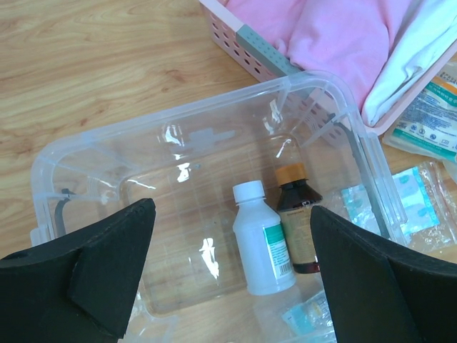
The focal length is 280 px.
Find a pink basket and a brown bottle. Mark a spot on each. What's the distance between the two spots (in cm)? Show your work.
Pink basket: at (224, 25), depth ≈ 24.6 cm
Brown bottle: at (297, 198), depth ≈ 25.4 cm
Gap in the image plane ≈ 16.8 cm
Depth gap = 25.4 − 24.6 = 0.8 cm
Distance = √(gap in the image plane² + depth gap²) = √(16.8² + 0.8²) = 16.8 cm
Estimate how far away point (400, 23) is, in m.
0.242
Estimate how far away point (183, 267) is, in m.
0.285
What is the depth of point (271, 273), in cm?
24.1
